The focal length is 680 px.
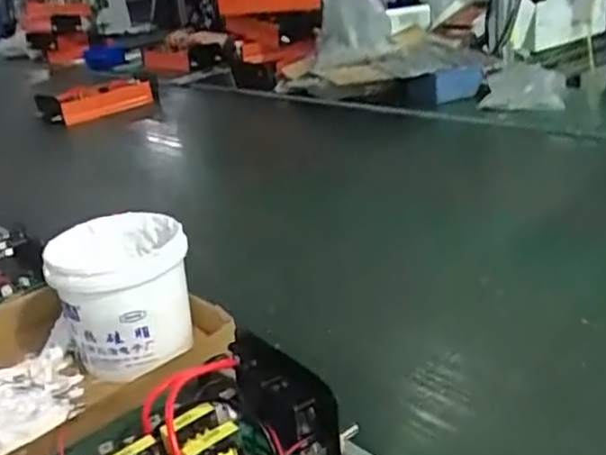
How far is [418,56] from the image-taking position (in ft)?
5.817

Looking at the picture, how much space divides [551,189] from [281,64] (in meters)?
0.746

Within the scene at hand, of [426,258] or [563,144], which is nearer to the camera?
[563,144]

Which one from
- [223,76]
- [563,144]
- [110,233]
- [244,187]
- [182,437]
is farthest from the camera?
[223,76]

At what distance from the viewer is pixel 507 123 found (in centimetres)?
131.3

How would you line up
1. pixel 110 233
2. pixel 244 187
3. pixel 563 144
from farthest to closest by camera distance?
pixel 563 144, pixel 244 187, pixel 110 233

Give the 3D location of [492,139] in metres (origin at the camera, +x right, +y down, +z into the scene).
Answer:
(0.379, -0.176, 1.376)

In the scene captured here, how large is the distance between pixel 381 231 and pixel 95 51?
141.0cm

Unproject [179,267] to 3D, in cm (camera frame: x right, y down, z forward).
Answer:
(-10.8, 3.5, 59.0)

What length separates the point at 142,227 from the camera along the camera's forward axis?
659 millimetres

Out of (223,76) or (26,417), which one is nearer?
(26,417)

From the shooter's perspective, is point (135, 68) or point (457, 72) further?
point (135, 68)

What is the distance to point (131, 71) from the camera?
2.252 metres

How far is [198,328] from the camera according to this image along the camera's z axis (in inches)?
26.31

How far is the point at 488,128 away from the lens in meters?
1.343

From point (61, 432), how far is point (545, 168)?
1.150 m

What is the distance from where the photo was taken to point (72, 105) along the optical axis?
1.598 meters

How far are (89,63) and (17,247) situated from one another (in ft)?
6.362

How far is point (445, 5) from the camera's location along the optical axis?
1.764 metres

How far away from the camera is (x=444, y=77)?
4.531 ft

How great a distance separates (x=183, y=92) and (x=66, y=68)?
86.5 cm

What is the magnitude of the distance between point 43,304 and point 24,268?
5.32 inches

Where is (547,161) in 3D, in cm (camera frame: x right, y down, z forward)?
(49.5, -13.3, 140.0)
